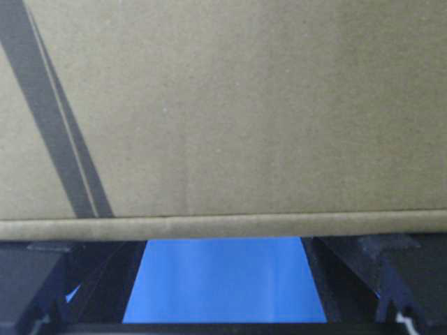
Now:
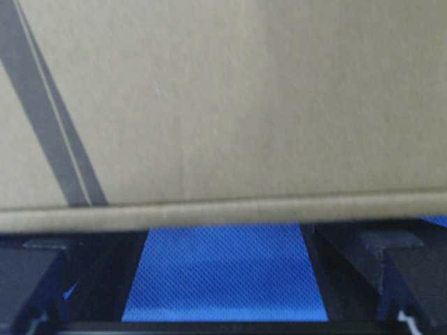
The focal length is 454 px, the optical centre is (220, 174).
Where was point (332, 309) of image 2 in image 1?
on the gripper
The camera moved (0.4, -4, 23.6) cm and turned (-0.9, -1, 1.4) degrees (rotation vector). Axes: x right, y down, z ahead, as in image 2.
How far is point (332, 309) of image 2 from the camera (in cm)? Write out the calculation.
Same point in image 1: it moves with the camera, so can't triangulate
Estimated depth ≈ 11.8 cm
